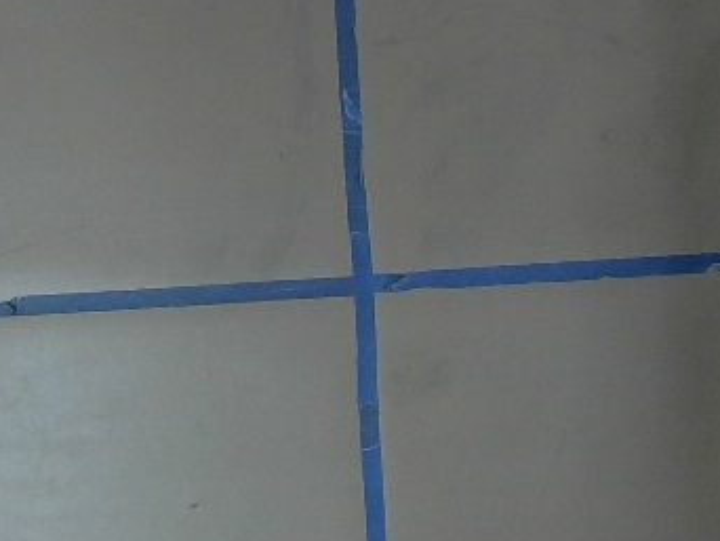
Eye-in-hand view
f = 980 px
- Can you tell if point x=537, y=518 is more than 76 cm away from the camera?
1. Yes
2. No
- 2.
- In this image, is point x=184, y=411 over 70 cm away from the camera?
1. No
2. Yes
- 1.
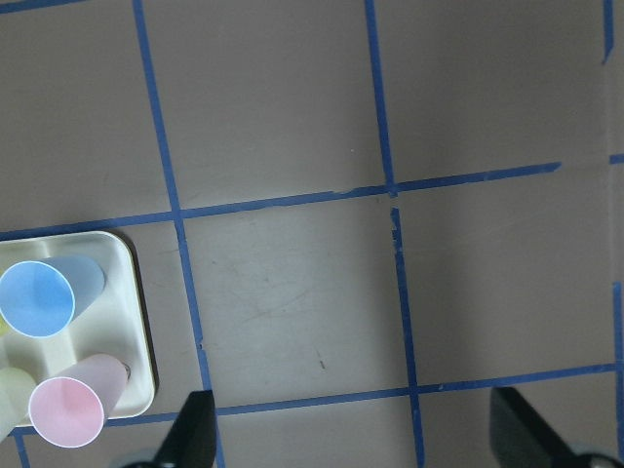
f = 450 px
- Can you tell if point x=115, y=421 is more than 30 cm away from the camera?
1. No
2. Yes
- 2.
- In this image, is point x=72, y=341 over 90 cm away from the camera?
1. No
2. Yes
- 1.
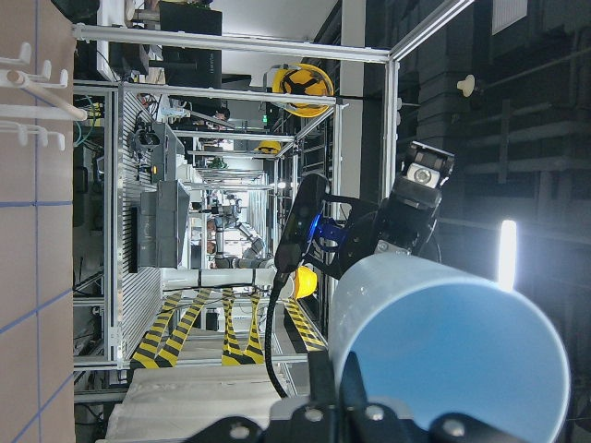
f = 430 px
- Can you tell if point x=340, y=223 is more than 20 cm away from the camera?
1. No
2. Yes
- 2.
- In this image, is point x=26, y=63 over 100 cm away from the camera?
1. Yes
2. No
- 2.
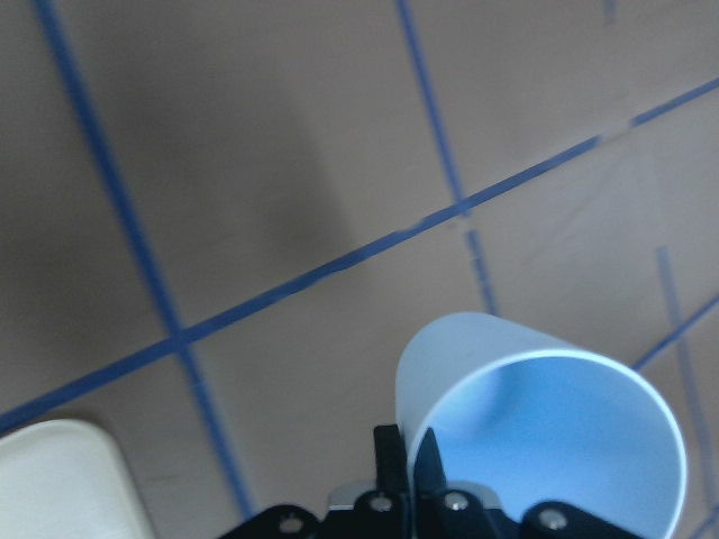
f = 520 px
- Can you tell if point x=631, y=491 is more than 30 cm away from the camera?
1. Yes
2. No
- 2.
- In this image, is point x=329, y=320 over 90 cm away from the camera?
1. No
2. Yes
- 1.
